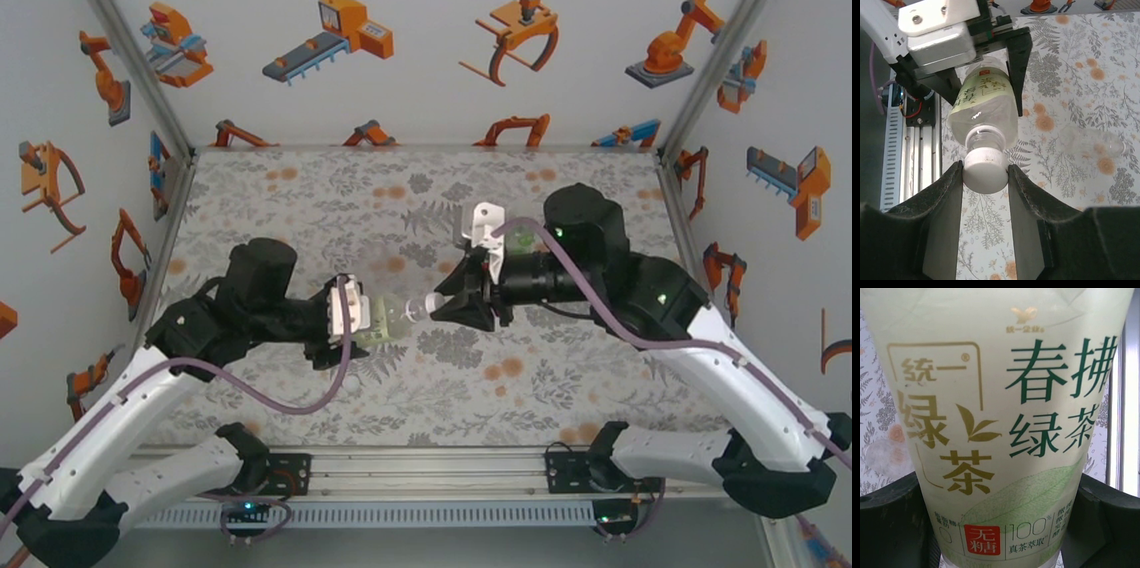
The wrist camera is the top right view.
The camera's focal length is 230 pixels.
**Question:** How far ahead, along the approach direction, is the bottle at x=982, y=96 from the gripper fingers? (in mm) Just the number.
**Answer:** 70

